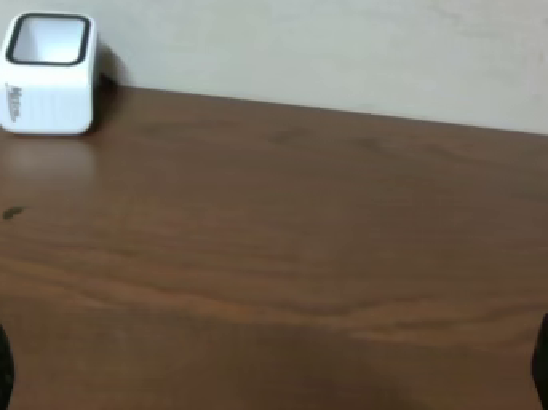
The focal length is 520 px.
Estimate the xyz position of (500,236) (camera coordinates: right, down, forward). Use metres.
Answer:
(0.186, 0.026, 0.430)

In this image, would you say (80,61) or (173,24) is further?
(173,24)

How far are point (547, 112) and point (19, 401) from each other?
0.60m

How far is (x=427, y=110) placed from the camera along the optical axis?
60.6 centimetres

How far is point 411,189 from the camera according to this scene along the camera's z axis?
18.77 inches

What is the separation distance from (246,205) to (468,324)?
187 mm

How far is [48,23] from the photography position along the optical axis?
1.646 ft

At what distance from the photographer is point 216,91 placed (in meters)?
0.61

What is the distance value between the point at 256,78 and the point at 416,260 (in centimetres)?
30.5

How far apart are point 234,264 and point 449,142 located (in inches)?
12.59

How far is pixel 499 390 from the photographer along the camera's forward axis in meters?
0.30

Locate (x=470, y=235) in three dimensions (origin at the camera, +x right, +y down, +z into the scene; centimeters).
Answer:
(16.0, 2.4, 42.7)

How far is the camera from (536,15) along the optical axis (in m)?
0.54

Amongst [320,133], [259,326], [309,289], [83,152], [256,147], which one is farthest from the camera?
[320,133]

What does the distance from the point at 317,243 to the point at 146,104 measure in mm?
278

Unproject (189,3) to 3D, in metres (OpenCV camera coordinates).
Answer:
(-0.092, -0.219, 0.550)

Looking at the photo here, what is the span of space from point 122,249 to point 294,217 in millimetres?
136

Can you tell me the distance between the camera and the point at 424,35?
557 millimetres

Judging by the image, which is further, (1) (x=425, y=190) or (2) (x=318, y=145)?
(2) (x=318, y=145)

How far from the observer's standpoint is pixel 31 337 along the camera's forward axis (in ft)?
0.97

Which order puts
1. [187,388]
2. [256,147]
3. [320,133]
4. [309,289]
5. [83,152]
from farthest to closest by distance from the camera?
[320,133], [256,147], [83,152], [309,289], [187,388]

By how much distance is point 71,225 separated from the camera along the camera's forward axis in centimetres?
37.9

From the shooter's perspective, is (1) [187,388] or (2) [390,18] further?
(2) [390,18]
